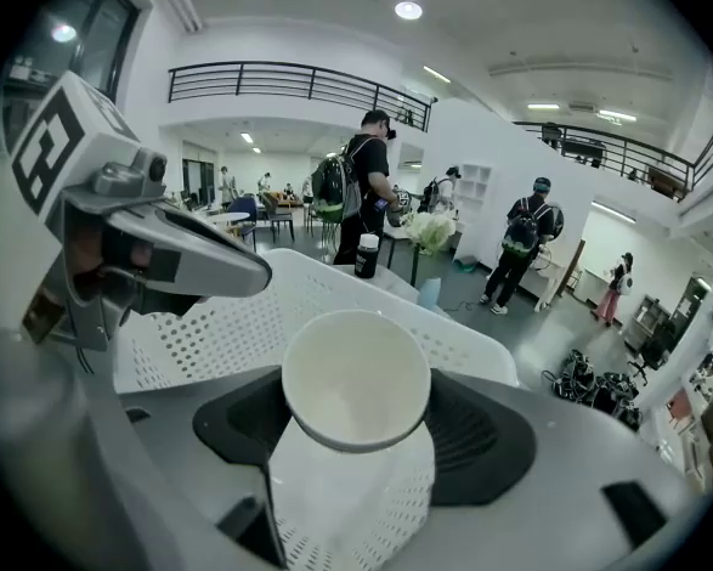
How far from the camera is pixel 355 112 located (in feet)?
10.34

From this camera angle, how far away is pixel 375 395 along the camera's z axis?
0.07 m

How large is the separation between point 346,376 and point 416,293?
58.5cm

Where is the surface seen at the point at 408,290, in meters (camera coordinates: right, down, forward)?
(0.187, 0.020, 0.641)

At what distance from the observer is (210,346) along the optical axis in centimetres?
23.1

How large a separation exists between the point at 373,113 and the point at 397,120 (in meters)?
3.91

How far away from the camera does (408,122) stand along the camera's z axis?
11.488ft

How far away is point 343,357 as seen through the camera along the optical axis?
90 mm

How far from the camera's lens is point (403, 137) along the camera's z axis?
11.995 feet

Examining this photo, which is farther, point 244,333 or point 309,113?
point 309,113

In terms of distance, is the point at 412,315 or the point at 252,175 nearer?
the point at 412,315

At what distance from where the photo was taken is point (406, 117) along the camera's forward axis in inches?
134.77

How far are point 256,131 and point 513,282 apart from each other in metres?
5.82

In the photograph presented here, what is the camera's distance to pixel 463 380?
2.45 inches

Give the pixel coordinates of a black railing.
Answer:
[290,82]

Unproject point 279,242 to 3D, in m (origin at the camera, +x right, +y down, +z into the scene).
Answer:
(-1.361, -0.761, 3.084)

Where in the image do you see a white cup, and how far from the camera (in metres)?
(355, 380), 0.082 metres

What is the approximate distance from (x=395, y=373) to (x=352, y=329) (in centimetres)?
3.1

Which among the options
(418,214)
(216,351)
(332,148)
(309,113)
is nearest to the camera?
(216,351)
